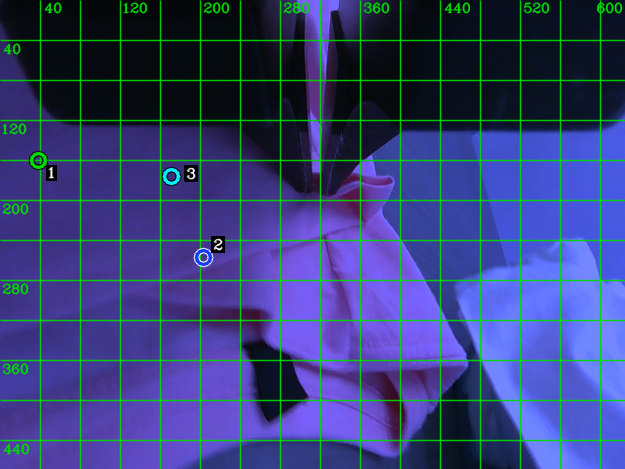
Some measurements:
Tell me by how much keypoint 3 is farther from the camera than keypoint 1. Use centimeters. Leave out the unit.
2.2
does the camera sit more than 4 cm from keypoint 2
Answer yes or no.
yes
